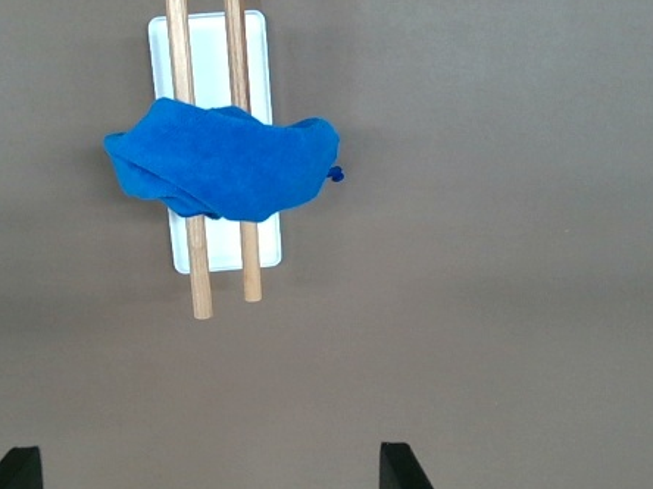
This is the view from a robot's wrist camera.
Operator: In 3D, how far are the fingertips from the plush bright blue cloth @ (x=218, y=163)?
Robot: Approx. 25.5 cm.
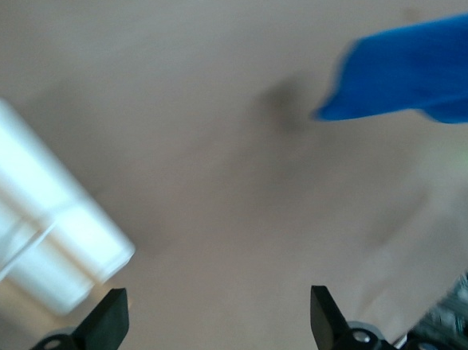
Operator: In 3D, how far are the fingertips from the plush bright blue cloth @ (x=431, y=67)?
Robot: Approx. 33.2 cm.
